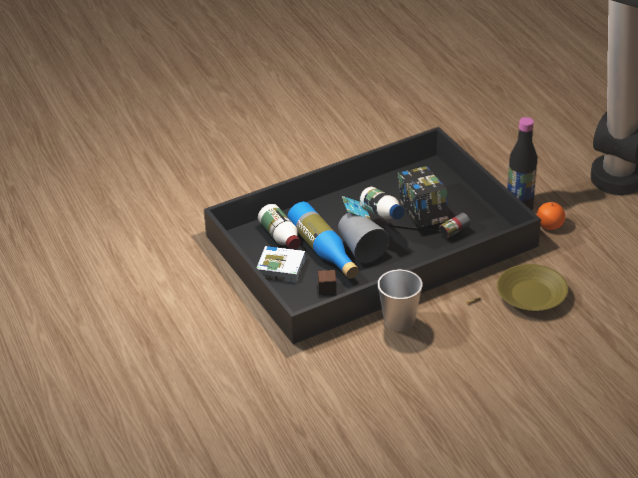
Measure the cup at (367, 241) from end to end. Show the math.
True size ≈ 11.7 cm
Edge pixels: (342, 217), (381, 255)
Size in the image = sqrt((381 - 342)^2 + (255 - 217)^2) = 54 px
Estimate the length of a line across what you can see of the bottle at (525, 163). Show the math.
True size ≈ 5.7 cm
Edge pixels: (510, 162), (537, 164)
Size in the image = sqrt((537 - 510)^2 + (164 - 162)^2) = 27 px
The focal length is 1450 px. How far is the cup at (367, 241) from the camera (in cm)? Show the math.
Distance from the camera = focal length * true size / size in the image = 1450 * 11.7 / 54 = 314.2 cm
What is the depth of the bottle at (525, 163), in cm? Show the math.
Distance from the camera = focal length * true size / size in the image = 1450 * 5.7 / 27 = 306.1 cm
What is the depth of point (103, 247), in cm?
314.6
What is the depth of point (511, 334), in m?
2.903
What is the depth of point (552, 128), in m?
3.450
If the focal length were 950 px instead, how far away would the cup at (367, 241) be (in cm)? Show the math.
Distance from the camera = focal length * true size / size in the image = 950 * 11.7 / 54 = 205.8 cm
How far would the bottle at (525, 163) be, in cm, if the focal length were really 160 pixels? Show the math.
Distance from the camera = focal length * true size / size in the image = 160 * 5.7 / 27 = 33.8 cm
